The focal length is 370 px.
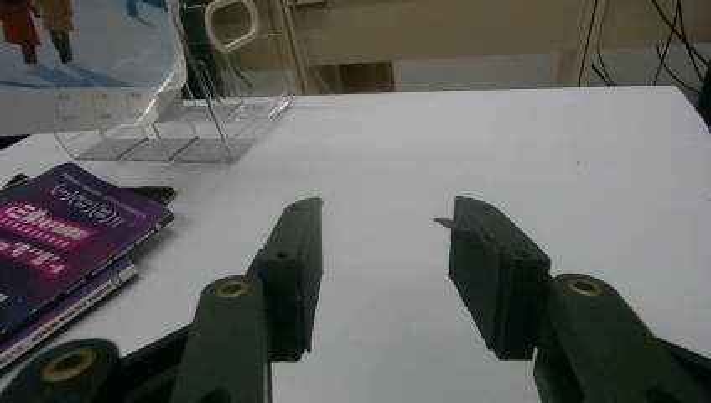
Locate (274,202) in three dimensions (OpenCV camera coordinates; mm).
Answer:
(-66, 0, 296)

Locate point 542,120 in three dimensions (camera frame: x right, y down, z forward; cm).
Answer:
(17.0, -7.4, 33.0)

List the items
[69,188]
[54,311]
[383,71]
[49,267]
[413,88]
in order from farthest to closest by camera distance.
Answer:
[413,88]
[383,71]
[69,188]
[49,267]
[54,311]

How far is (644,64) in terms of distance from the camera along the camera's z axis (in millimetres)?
1492

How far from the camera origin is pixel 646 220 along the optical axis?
0.218m

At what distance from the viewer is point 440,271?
0.214 metres

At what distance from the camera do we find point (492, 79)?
210.3 cm

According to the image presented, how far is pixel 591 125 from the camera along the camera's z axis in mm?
310

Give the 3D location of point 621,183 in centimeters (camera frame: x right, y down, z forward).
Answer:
(18.2, -1.2, 24.7)

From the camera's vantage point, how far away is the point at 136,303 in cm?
23.4

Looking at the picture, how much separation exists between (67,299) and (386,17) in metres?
1.529

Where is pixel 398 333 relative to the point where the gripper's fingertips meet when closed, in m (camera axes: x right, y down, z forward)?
(0.013, 0.061, 0.075)

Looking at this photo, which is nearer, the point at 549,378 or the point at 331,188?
the point at 549,378

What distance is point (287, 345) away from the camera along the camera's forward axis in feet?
0.250

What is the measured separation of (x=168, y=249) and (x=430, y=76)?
220.7 cm

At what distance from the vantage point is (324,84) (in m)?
1.914

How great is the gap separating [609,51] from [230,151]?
67.03 inches

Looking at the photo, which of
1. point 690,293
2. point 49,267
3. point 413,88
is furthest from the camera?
point 413,88

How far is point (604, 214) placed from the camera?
22.8cm

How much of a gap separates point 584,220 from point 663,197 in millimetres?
55

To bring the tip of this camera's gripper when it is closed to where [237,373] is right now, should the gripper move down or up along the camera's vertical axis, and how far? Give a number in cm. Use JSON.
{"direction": "down", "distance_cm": 1.7}

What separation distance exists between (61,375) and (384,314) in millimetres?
162

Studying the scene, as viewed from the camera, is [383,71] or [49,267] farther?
[383,71]

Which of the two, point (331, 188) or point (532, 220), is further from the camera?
point (331, 188)

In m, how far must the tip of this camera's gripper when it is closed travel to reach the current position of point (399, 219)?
0.145

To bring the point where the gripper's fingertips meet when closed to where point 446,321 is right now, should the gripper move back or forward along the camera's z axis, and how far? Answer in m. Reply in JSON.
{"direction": "forward", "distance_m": 0.076}

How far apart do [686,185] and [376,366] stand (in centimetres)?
23.2
